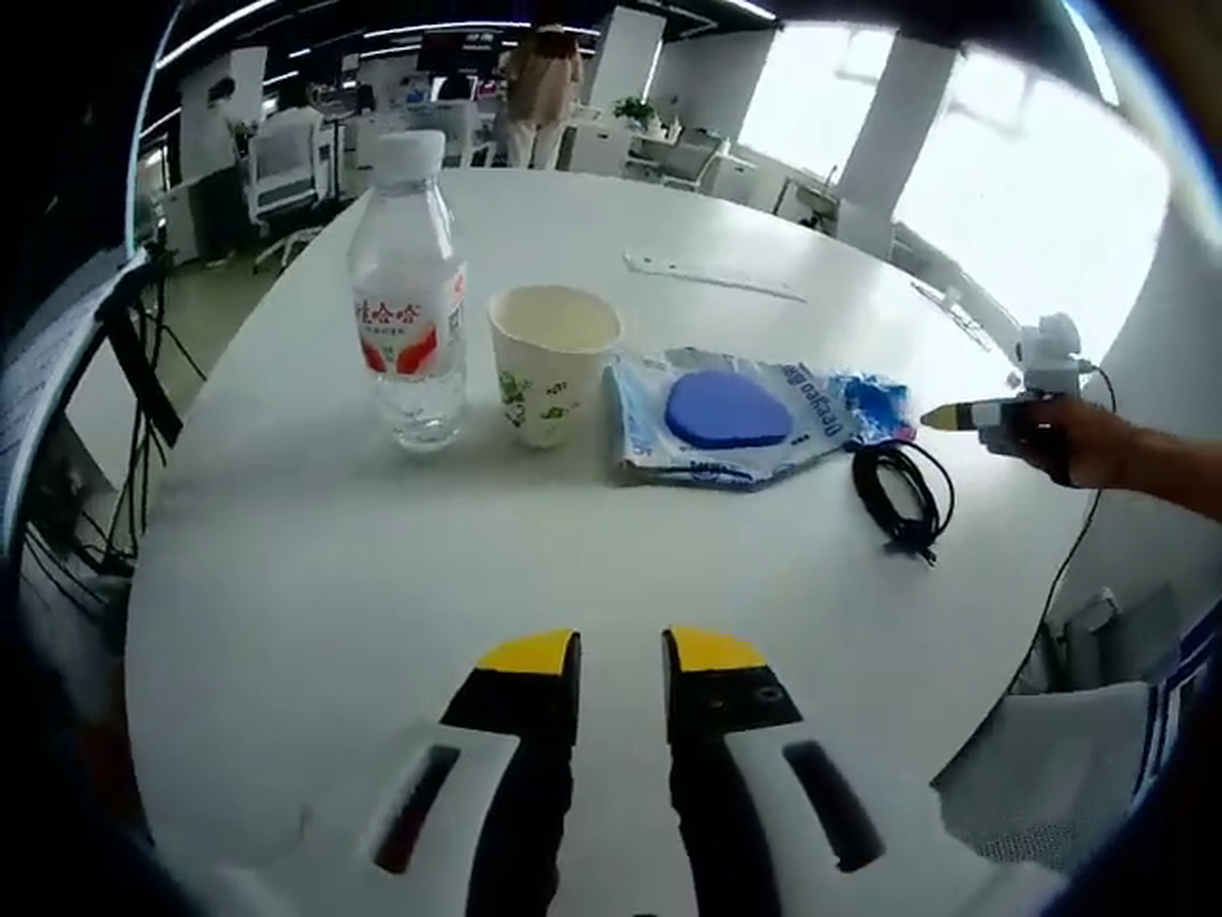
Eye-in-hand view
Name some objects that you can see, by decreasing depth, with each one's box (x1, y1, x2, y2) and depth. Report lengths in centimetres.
white office chair: [569, 126, 632, 178], 240.0 cm
white office chair: [628, 128, 729, 193], 208.5 cm
white office chair: [836, 199, 895, 264], 127.6 cm
white plastic strip: [624, 252, 808, 302], 47.7 cm
blue white plastic packet: [609, 348, 915, 491], 31.4 cm
blue oval sponge: [664, 371, 792, 449], 29.1 cm
coiled black cable: [852, 439, 955, 565], 25.2 cm
white paper cup: [489, 287, 621, 449], 24.2 cm
clear plastic water bottle: [349, 132, 466, 453], 14.0 cm

